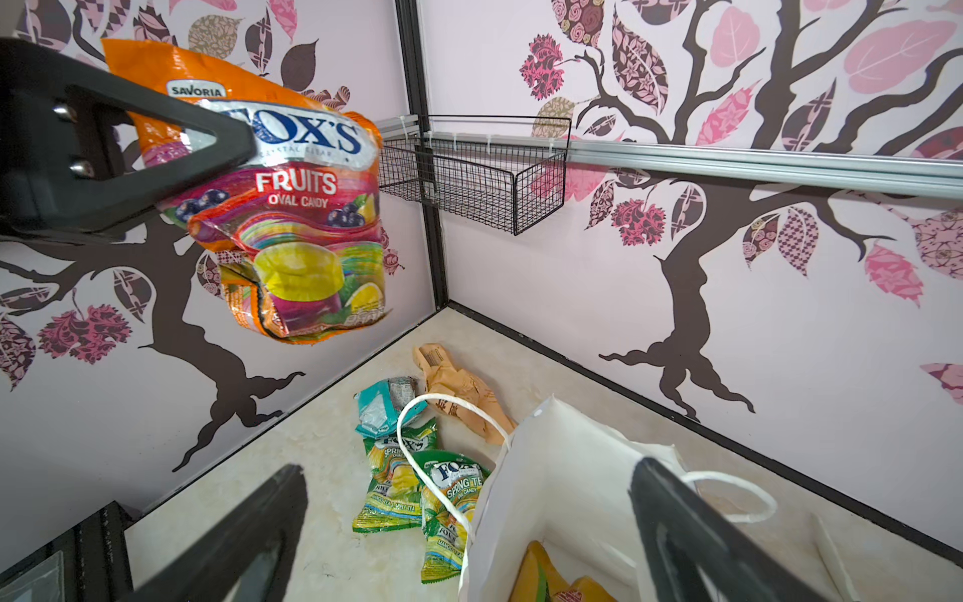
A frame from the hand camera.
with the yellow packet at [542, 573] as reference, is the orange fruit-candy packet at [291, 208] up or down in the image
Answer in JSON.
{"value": "up"}
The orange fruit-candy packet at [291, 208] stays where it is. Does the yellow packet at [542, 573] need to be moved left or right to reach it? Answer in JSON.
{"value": "left"}
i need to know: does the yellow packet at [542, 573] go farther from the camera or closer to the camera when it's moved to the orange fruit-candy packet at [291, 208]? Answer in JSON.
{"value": "closer"}
